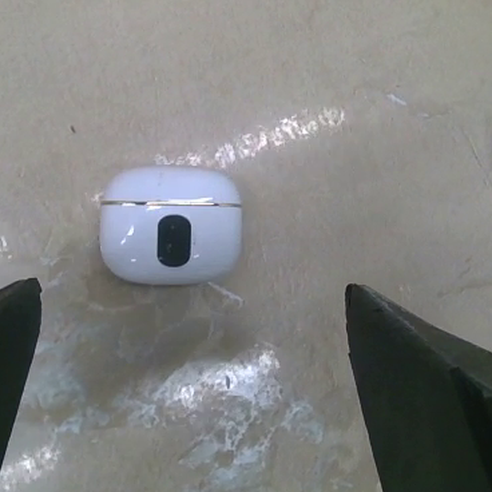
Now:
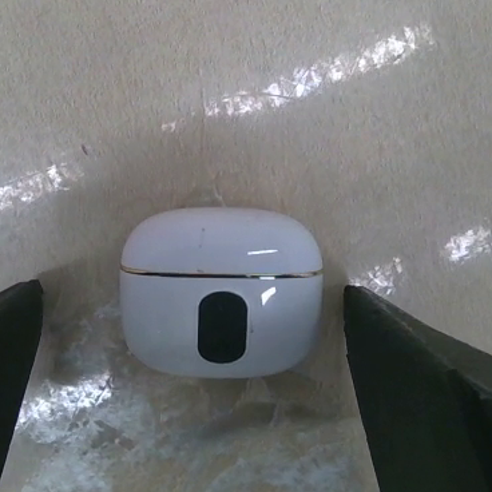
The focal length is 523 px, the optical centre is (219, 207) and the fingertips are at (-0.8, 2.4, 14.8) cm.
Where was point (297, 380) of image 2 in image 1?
[226, 298]
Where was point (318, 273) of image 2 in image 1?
[239, 206]
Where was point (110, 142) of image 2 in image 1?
[91, 124]
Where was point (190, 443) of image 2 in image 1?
[148, 350]
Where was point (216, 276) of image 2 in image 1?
[169, 205]
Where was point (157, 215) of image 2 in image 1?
[126, 171]
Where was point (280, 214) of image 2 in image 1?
[212, 170]
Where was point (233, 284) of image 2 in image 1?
[181, 209]
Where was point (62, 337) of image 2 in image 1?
[51, 269]
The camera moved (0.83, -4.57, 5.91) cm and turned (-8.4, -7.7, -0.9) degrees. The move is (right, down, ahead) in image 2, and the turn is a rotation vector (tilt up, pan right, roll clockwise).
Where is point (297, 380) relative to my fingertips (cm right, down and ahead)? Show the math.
Match in image 1: (226, 298)
Lens distortion: small
With the camera's turn undone = (226, 298) rotated by (8.4, 7.7, 0.9) degrees = (296, 222)
Disparity in y = 222 - 380 = -158 px
Pixels from centre = 222 - 207 = 15 px
Depth = (focal length × move down - pixels from centre × move ahead) / disparity = (523 × (-4.57) - 15 × 5.91) / (-158) = (-2390.11 - 88.65) / (-158) = -2478.76 / (-158) = 15.7 cm
Right of the camera = (x - centre x) × depth / focal length = (297 - 219) × 15.7 / 523 = 2.3 cm
Down from the camera = (y - centre y) × depth / focal length = (380 - 207) × 15.7 / 523 = 5.2 cm
Offset = (right, down, depth) - fingertips = (2.3, 5.2, 15.7) - (-0.8, 2.4, 14.8) = (3.1, 2.8, 0.9) cm
Would the fingertips close on that exact spot? no
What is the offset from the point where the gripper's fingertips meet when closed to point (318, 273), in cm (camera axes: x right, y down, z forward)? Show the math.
Match in image 1: (239, 206)
Lens distortion: small
With the camera's turn undone = (239, 206) rotated by (8.4, 7.7, 0.9) degrees = (312, 129)
Disparity in y = 129 - 273 = -144 px
Pixels from centre = 129 - 207 = -78 px
Depth = (focal length × move down - pixels from centre × move ahead) / disparity = (523 × (-4.57) - (-78) × 5.91) / (-144) = (-2390.11 - (-460.98)) / (-144) = -1929.13 / (-144) = 13.4 cm
Right of the camera = (x - centre x) × depth / focal length = (318 - 219) × 13.4 / 523 = 2.5 cm
Down from the camera = (y - centre y) × depth / focal length = (273 - 207) × 13.4 / 523 = 1.7 cm
Offset = (right, down, depth) - fingertips = (2.5, 1.7, 13.4) - (-0.8, 2.4, 14.8) = (3.3, -0.7, -1.4) cm
Would the fingertips close on that exact spot? maybe
